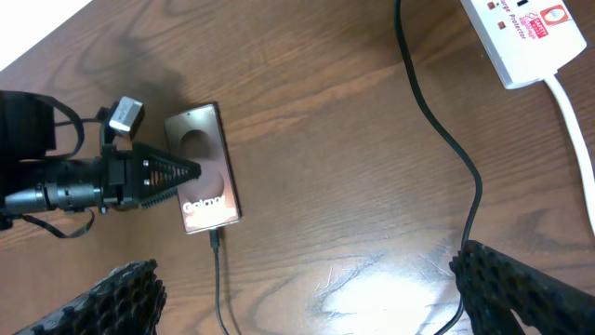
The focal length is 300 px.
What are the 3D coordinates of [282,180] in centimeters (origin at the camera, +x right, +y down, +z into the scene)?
(-1.6, 1.7, 38.3)

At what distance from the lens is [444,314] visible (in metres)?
0.314

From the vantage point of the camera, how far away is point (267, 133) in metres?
0.393

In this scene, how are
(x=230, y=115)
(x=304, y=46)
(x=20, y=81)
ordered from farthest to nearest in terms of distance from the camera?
(x=20, y=81) > (x=230, y=115) > (x=304, y=46)

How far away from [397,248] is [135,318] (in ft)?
0.972

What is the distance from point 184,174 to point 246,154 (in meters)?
0.083

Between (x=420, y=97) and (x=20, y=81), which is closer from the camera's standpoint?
(x=420, y=97)

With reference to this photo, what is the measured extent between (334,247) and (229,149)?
0.618ft

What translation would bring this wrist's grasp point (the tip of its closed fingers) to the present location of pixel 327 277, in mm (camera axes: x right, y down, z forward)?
(39, 98, 264)

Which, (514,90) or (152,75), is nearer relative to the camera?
(514,90)

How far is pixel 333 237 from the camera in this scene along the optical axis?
358mm

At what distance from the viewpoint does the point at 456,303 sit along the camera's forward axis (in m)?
0.311

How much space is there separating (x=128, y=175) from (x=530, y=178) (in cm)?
40.9

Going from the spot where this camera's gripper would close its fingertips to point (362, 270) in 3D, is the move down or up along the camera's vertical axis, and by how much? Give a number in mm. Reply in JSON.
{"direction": "down", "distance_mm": 84}

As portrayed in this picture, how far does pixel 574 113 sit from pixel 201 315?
485mm

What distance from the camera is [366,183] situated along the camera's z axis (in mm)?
347

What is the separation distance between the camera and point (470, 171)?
0.310m

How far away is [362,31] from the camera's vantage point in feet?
1.163

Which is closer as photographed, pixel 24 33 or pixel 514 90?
pixel 514 90

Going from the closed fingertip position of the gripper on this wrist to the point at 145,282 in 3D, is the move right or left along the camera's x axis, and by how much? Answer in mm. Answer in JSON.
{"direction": "left", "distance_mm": 46}

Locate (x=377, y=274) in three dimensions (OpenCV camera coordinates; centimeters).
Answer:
(9.4, 12.1, 33.9)

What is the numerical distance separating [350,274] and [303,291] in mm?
64

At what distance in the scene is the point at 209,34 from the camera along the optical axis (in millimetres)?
430

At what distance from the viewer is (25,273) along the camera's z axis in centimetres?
55.6

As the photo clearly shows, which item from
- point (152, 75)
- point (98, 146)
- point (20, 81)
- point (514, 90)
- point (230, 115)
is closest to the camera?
point (514, 90)

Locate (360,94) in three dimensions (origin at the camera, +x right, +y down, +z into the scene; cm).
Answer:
(7.7, -8.4, 35.3)

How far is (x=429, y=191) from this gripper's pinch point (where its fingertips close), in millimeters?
271
